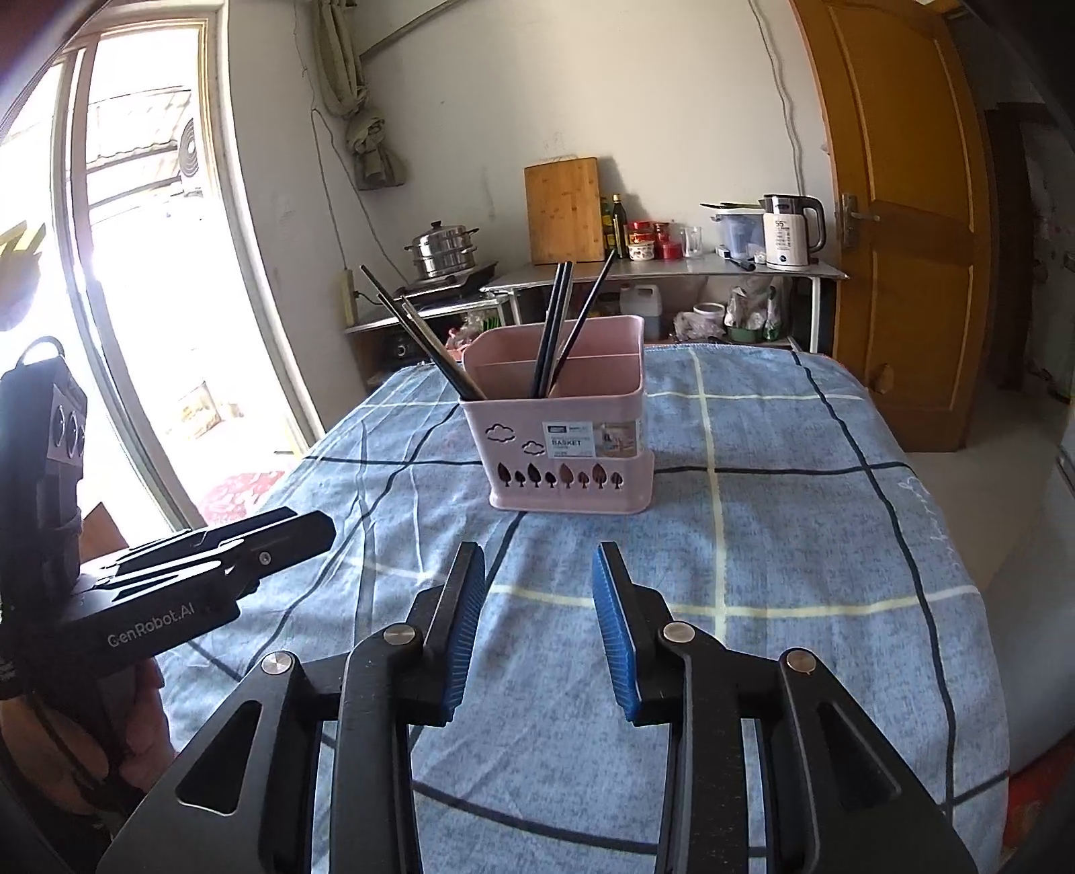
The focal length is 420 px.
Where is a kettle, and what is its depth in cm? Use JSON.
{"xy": [789, 250], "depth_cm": 94.9}
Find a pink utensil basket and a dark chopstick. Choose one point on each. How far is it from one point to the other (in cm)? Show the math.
Pink utensil basket: pixel (569, 450), depth ≈ 32.6 cm
Dark chopstick: pixel (569, 344), depth ≈ 31.7 cm
Difference across the image ≈ 8.3 cm
Depth difference = 32.6 - 31.7 = 0.9 cm
Total distance = √(difference across the image² + depth difference²) = √(8.3² + 0.9²) = 8.3 cm
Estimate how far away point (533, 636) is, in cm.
25.6
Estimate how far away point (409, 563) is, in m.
0.334
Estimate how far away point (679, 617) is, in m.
0.242
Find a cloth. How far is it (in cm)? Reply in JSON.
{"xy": [789, 526], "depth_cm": 27.8}
